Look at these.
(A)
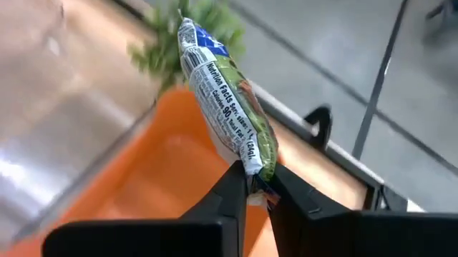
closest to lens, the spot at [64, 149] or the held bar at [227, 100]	The held bar at [227, 100]
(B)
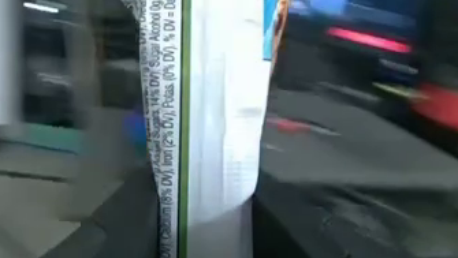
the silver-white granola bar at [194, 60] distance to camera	9.6 centimetres
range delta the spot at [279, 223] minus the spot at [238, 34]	-2.2 centimetres
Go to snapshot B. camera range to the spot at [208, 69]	9.7 centimetres
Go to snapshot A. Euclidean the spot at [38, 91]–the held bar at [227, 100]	38.1 centimetres
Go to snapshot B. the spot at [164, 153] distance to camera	9.3 centimetres
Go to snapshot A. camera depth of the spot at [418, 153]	168.4 centimetres
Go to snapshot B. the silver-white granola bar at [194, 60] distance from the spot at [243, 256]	4.1 centimetres
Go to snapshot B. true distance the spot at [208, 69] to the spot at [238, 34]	1.0 centimetres
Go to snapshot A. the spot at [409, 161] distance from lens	162.6 centimetres
